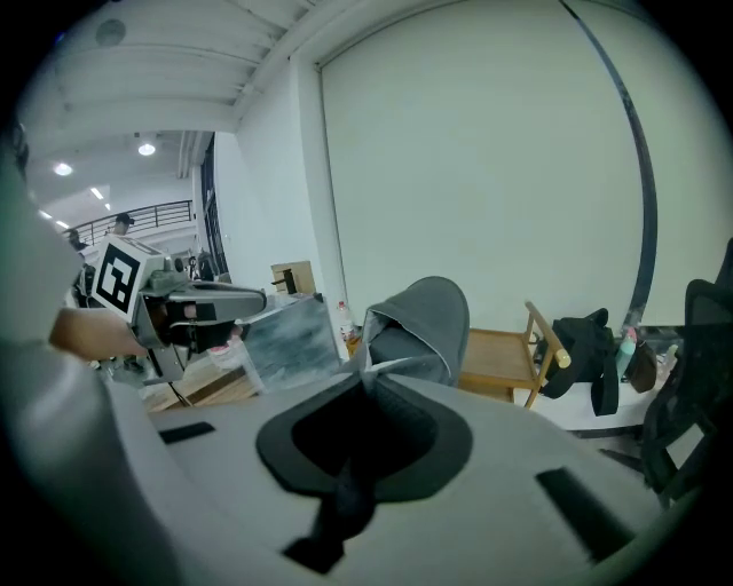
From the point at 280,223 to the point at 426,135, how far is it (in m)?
1.088

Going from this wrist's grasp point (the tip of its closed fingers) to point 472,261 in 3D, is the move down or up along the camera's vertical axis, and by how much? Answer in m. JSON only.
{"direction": "up", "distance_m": 0.177}

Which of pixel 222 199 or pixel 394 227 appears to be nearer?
pixel 394 227

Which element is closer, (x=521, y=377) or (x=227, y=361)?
(x=521, y=377)

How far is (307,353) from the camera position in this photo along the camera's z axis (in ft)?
3.083

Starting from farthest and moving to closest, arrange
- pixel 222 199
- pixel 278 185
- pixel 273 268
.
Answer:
pixel 222 199 → pixel 273 268 → pixel 278 185

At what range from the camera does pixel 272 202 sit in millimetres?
1142

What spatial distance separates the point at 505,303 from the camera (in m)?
0.714

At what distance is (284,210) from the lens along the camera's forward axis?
1069 mm

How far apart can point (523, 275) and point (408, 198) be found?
67.0 centimetres

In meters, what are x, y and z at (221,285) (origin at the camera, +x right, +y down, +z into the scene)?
(-0.199, -0.003, 0.190)

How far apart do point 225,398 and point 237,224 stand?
70.58 inches

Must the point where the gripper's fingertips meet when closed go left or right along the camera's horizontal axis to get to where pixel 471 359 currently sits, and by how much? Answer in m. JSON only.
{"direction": "right", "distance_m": 0.328}

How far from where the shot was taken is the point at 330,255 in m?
1.058

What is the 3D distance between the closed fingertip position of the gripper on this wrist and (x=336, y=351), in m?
1.126

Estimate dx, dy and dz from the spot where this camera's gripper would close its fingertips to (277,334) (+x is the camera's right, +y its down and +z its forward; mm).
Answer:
(-452, 183, 679)

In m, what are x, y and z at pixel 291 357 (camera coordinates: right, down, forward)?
(-0.423, 0.380, 0.849)

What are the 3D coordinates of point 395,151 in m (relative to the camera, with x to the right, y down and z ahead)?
(0.135, -0.708, 0.757)

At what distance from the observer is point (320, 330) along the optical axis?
1.014 m

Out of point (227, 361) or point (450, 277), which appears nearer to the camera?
point (450, 277)

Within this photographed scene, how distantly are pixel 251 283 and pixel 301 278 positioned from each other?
1123 millimetres

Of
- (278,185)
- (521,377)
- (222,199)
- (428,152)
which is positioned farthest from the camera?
(222,199)

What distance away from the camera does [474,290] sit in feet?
2.555

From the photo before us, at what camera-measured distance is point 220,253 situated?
3.462m

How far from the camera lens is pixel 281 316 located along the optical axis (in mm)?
803

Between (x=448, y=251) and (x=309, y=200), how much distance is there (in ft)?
2.659

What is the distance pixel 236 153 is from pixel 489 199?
2416 mm
